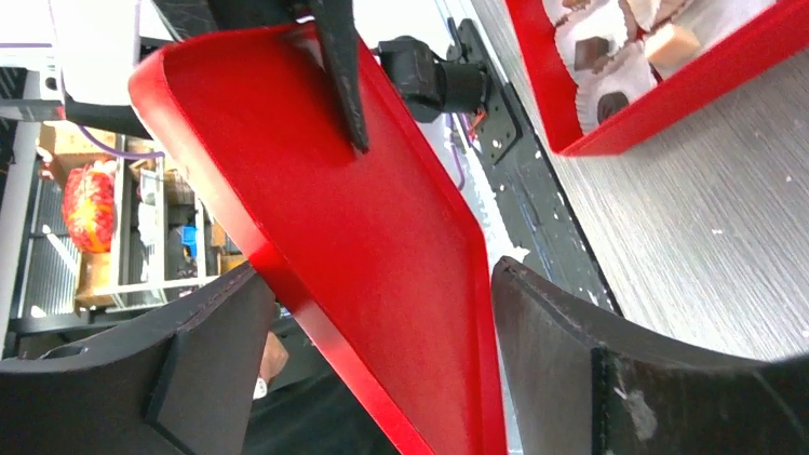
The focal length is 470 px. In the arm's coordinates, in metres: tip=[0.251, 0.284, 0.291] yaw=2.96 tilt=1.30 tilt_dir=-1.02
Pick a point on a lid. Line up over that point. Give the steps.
Lid: pixel (295, 152)
Going straight down, the gripper lands at: (381, 258)
Offset right in the image ~ -0.038 m
Offset up in the image ~ 0.034 m
Image right, in the arm's axes = (cos(yaw), sin(yaw)) = (cos(2.96), sin(2.96)) = (-0.984, 0.181)
Image up, in the arm's axes = (-sin(yaw), cos(yaw)) = (-0.181, -0.984)
Move = offset right * image right + offset up * image up = -0.038 * (-0.984, 0.181) + 0.034 * (-0.181, -0.984) = (0.031, -0.040) m
Target = tip + move = (0.251, 0.284) + (0.031, -0.040) = (0.282, 0.244) m
Distance to move = sqrt(0.031**2 + (-0.040)**2) = 0.051 m
Lined up before the move (within 0.02 m)? 0.051 >= 0.02, so no
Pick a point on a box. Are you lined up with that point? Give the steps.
Box: pixel (695, 76)
Going straight down, the gripper lands at: (381, 258)
Offset right in the image ~ -0.059 m (as if seen from straight overhead; perspective puts the point's pixel right of the landing spot)
Offset up in the image ~ 0.085 m
Image right, in the arm's axes = (cos(yaw), sin(yaw)) = (cos(2.96), sin(2.96)) = (-0.984, 0.181)
Image up, in the arm's axes = (-sin(yaw), cos(yaw)) = (-0.181, -0.984)
Move = offset right * image right + offset up * image up = -0.059 * (-0.984, 0.181) + 0.085 * (-0.181, -0.984) = (0.043, -0.094) m
Target = tip + move = (0.251, 0.284) + (0.043, -0.094) = (0.294, 0.190) m
Distance to move = sqrt(0.043**2 + (-0.094)**2) = 0.103 m
Lined up (within 0.02 m)? 0.103 >= 0.02, so no
